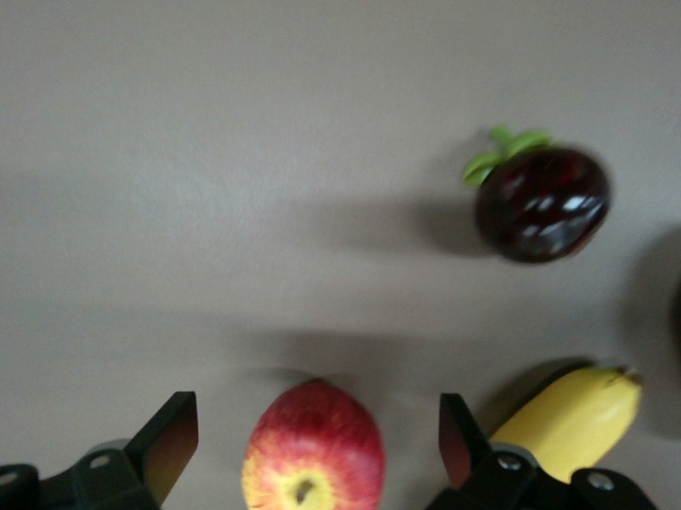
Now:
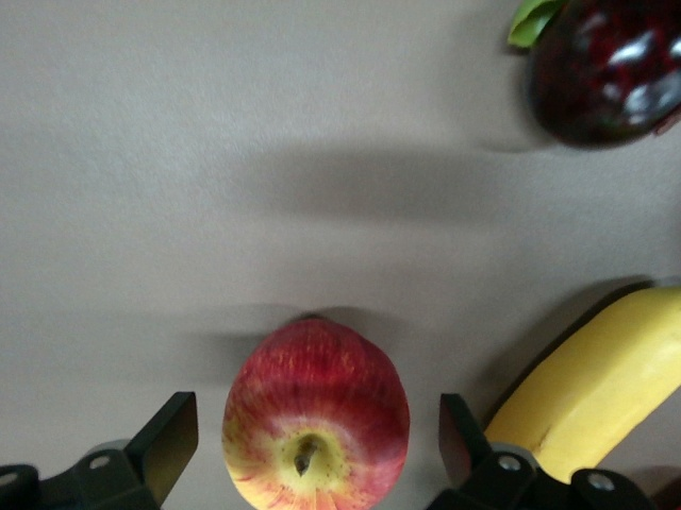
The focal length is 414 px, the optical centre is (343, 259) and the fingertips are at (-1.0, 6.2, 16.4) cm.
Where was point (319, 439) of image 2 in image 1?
[313, 478]
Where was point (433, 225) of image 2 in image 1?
[412, 311]
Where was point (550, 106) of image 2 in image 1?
[489, 234]
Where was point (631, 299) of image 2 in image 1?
[570, 377]
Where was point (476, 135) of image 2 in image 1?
[442, 242]
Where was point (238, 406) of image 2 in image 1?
[256, 449]
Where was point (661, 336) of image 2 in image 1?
[590, 408]
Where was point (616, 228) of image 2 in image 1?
[560, 318]
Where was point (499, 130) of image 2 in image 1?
[460, 241]
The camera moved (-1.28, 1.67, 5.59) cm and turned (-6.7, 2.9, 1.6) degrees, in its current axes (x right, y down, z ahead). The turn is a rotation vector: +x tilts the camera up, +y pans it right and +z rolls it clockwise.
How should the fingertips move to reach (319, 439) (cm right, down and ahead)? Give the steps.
In image 1: (313, 478)
Lens distortion: small
Corrected for the turn = (313, 478) rotated by (6.7, -2.9, -1.6) degrees = (299, 421)
Parallax in x = 299 − 319 = -20 px
Pixels from centre = 299 − 343 = -44 px
Depth = (focal length × move right − pixels from centre × move ahead) / parallax = (414 × (-1.28) − (-44) × 5.59) / (-20) = (-529.92 − (-245.96)) / (-20) = -283.96 / (-20) = 14.2 cm
Right of the camera = (x − centre x) × depth / focal length = (319 − 343) × 14.2 / 414 = -0.8 cm
Down from the camera = (y − centre y) × depth / focal length = (439 − 259) × 14.2 / 414 = 6.2 cm
Offset = (right, down, depth) − fingertips = (-0.8, 6.2, 14.2) − (-1.0, 6.2, 16.4) = (0.2, 0.0, -2.2) cm
Would closing now pinch that exact spot? yes
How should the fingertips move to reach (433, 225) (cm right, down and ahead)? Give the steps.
In image 1: (412, 311)
Lens distortion: small
Corrected for the turn = (412, 311) rotated by (6.7, -2.9, -1.6) degrees = (391, 260)
Parallax in x = 391 − 433 = -42 px
Pixels from centre = 391 − 343 = 48 px
Depth = (focal length × move right − pixels from centre × move ahead) / parallax = (414 × (-1.28) − 48 × 5.59) / (-42) = (-529.92 − 268.32) / (-42) = -798.24 / (-42) = 19.0 cm
Right of the camera = (x − centre x) × depth / focal length = (433 − 343) × 19.0 / 414 = 4.1 cm
Down from the camera = (y − centre y) × depth / focal length = (225 − 259) × 19.0 / 414 = -1.6 cm
Offset = (right, down, depth) − fingertips = (4.1, -1.6, 19.0) − (-1.0, 6.2, 16.4) = (5.1, -7.8, 2.6) cm
Would closing now pinch that exact spot? no
